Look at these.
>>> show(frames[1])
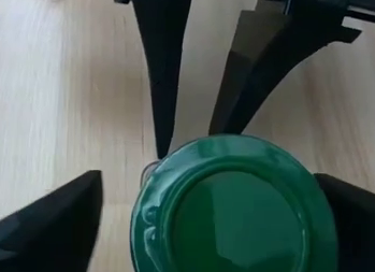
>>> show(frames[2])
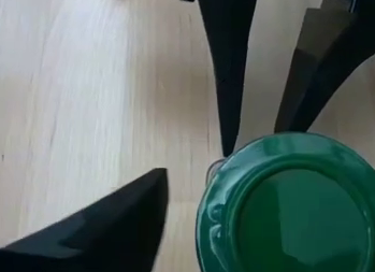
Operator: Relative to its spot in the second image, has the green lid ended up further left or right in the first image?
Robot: left
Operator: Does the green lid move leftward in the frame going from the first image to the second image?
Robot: no
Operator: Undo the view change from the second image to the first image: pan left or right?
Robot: left
